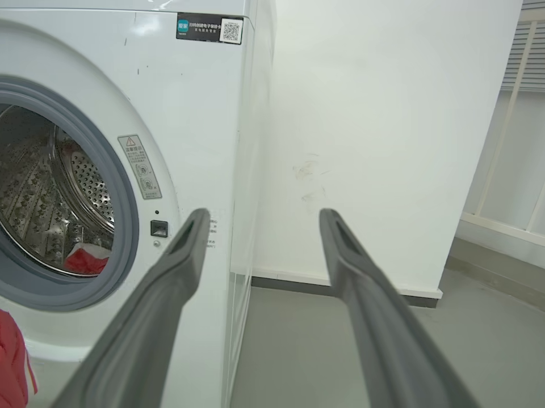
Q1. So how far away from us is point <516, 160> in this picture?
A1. 132.7 centimetres

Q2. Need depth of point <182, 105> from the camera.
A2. 29.4 centimetres

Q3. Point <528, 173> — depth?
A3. 130.6 centimetres

